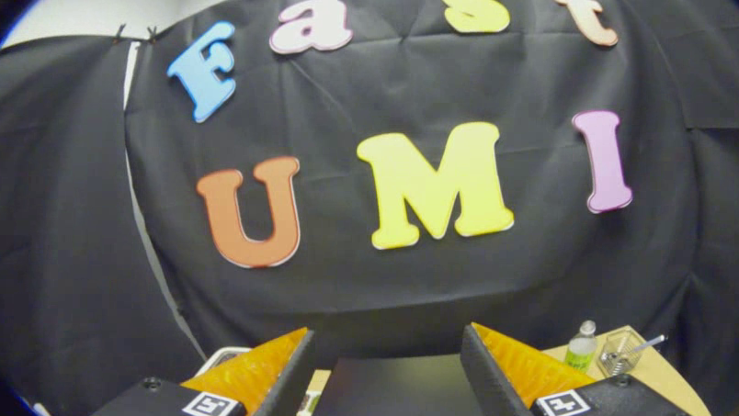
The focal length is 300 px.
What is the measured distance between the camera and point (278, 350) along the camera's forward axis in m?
0.117

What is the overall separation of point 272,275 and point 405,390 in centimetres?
48.4

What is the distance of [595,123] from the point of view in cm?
57.4

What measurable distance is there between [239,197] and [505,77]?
774 mm

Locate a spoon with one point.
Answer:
[653, 342]

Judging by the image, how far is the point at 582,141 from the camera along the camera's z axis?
1.946ft

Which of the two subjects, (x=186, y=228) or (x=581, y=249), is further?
(x=186, y=228)

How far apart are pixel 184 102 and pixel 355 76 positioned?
55.0cm

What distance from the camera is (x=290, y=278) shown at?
71.8 centimetres

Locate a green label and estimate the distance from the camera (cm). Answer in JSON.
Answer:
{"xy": [579, 362], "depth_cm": 36.2}

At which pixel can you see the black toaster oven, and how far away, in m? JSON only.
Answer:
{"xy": [395, 410], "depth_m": 0.324}

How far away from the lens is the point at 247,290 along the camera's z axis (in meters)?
0.735

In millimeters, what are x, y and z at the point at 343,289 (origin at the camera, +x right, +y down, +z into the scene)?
(-67, 231, 705)

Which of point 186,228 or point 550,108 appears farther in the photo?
point 186,228

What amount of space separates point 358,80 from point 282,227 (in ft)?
1.513

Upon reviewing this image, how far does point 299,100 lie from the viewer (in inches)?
27.54

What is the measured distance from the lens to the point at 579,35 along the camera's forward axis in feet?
1.784

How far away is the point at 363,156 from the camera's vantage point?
69.1cm

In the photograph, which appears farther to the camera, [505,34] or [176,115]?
[176,115]

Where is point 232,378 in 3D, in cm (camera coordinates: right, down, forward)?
(-5.5, 7.4, 8.6)
